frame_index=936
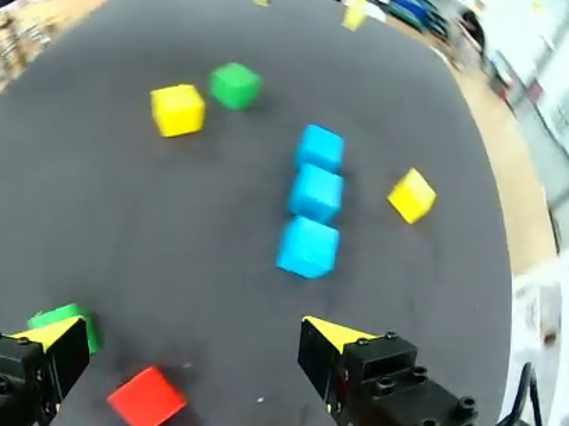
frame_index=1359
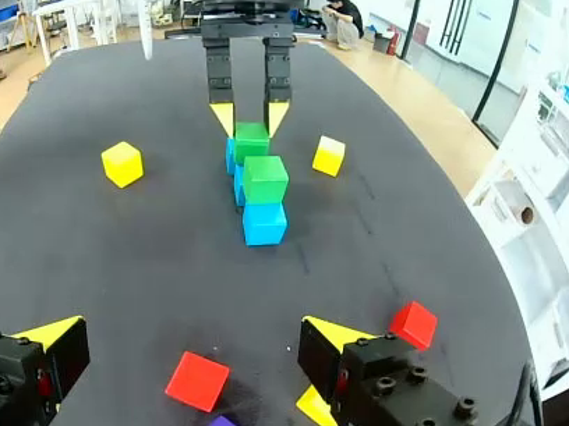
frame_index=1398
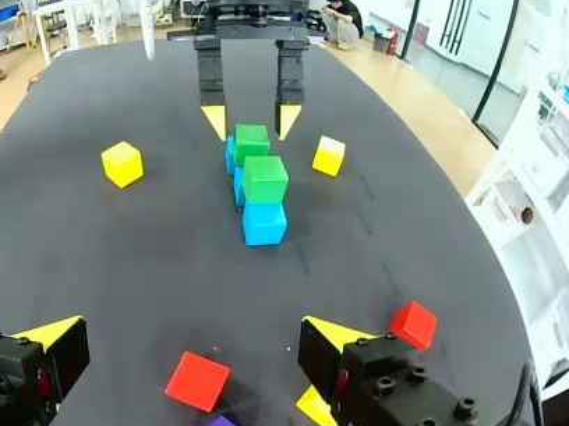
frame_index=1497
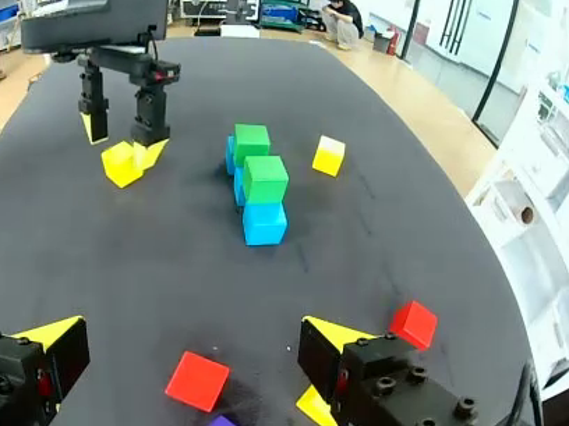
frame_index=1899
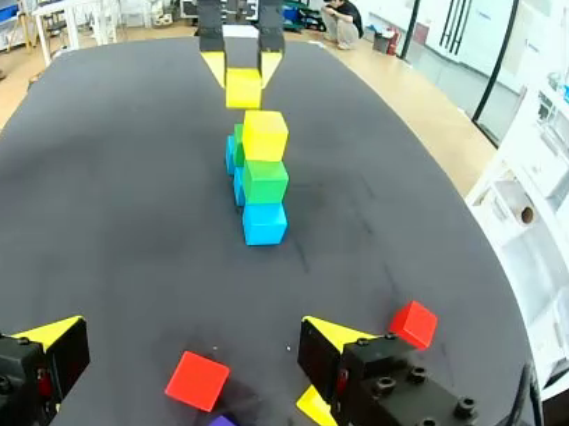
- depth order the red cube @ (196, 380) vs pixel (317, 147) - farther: Pixel (317, 147).
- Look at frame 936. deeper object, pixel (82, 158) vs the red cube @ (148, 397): Pixel (82, 158).
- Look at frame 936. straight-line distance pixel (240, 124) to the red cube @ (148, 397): 23 centimeters.
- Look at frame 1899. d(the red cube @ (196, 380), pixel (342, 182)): 26 centimeters.
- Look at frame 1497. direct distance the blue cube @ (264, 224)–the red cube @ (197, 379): 13 centimeters.
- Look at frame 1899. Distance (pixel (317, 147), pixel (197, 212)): 18 centimeters.
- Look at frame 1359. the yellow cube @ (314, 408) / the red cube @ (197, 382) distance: 8 centimeters.
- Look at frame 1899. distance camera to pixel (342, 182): 34 centimeters.
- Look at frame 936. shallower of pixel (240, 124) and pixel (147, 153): Pixel (147, 153).
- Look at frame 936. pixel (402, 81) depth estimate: 41 centimeters.
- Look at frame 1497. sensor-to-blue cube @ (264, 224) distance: 24 centimeters.
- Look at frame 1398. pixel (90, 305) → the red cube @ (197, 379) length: 11 centimeters.
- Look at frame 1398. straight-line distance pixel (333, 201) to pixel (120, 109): 31 centimeters.
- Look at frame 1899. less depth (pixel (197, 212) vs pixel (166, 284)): Pixel (166, 284).
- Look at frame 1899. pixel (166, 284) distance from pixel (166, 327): 4 centimeters.
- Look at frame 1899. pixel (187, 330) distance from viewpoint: 19 centimeters.
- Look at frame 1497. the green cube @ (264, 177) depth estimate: 23 centimeters.
